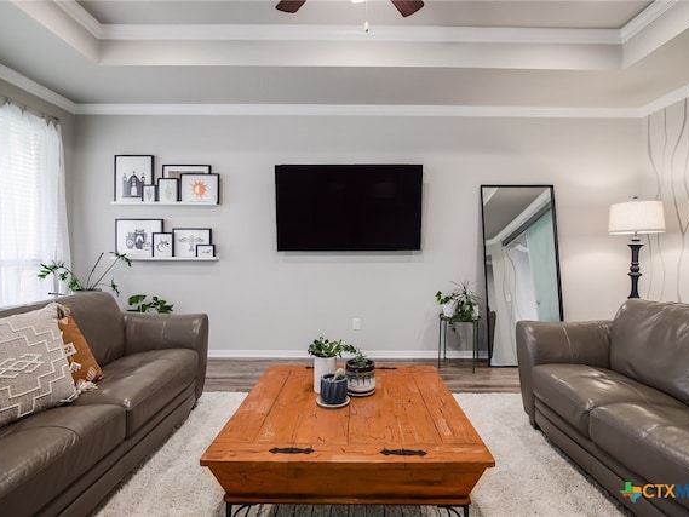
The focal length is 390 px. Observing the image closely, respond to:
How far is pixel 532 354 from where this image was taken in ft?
8.40

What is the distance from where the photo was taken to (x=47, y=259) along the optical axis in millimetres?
3746

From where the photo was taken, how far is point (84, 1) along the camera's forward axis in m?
2.89

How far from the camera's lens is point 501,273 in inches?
163

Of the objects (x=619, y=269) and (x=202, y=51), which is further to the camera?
(x=619, y=269)

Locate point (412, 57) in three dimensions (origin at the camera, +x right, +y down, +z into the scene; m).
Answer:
(0.56, -1.66, 3.26)

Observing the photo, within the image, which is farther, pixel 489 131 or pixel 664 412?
pixel 489 131

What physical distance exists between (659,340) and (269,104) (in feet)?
12.4

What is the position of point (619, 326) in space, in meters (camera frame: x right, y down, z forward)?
(1.77, 0.44, 2.58)

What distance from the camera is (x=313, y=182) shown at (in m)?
4.10

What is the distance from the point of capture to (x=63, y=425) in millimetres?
1557

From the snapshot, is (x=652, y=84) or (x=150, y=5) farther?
(x=652, y=84)

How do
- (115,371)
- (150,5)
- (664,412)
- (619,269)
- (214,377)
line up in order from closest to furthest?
(664,412) < (115,371) < (150,5) < (214,377) < (619,269)

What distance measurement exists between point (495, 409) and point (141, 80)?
13.3 ft

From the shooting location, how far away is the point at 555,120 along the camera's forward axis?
13.8 ft

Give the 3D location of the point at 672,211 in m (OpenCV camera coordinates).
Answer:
(3.12, -0.45, 3.81)

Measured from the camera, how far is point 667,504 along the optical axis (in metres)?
1.50

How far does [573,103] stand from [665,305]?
98.8 inches

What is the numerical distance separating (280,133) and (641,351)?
3.56 metres

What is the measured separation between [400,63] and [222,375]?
316 cm

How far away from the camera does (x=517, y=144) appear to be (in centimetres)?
421

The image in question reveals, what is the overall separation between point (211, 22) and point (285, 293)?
2.56 meters

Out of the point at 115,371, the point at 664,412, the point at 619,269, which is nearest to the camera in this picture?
the point at 664,412
